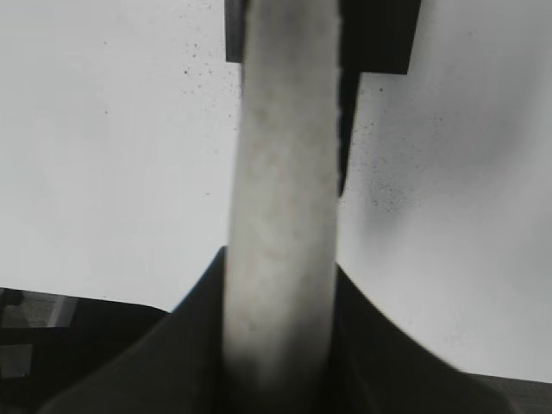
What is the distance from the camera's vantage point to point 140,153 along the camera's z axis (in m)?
0.220

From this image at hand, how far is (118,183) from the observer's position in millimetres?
232

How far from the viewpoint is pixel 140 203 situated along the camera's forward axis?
0.237 m

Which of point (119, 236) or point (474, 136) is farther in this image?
point (119, 236)

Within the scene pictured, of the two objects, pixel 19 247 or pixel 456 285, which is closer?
pixel 456 285

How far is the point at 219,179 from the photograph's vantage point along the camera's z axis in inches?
8.79

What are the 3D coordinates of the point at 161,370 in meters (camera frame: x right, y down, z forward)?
(-0.018, 0.027, 0.065)

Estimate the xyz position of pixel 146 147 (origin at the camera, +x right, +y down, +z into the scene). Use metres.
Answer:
(-0.068, -0.023, 0.218)

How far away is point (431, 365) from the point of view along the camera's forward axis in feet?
0.217

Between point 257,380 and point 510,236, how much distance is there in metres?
0.191

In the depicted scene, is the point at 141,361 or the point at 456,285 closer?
the point at 141,361

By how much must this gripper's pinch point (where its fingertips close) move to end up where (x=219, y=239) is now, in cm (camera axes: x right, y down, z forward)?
(-3.2, 0.2, 12.3)

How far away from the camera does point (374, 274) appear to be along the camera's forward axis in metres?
0.244

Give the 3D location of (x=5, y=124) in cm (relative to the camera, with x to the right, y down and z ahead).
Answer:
(-14.1, -3.4, 22.1)

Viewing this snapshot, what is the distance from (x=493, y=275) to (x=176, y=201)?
0.589ft

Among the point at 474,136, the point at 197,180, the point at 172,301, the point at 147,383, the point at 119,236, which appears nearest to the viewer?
the point at 147,383

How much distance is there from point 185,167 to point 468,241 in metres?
0.155

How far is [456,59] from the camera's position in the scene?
0.179 meters

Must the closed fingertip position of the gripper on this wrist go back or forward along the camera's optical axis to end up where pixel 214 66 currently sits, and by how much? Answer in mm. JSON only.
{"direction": "forward", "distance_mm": 71}

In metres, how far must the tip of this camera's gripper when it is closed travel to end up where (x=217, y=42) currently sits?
0.115

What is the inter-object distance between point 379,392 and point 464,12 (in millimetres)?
160

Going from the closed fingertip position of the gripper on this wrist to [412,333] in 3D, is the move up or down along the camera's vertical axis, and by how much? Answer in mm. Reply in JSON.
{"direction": "down", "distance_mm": 63}

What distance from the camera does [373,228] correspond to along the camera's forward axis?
228 millimetres

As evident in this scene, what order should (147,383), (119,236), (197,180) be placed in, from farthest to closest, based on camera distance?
(119,236)
(197,180)
(147,383)

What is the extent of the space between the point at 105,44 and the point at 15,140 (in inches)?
3.11

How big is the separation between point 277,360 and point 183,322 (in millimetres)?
19

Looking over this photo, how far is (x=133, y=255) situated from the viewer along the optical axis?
0.258 metres
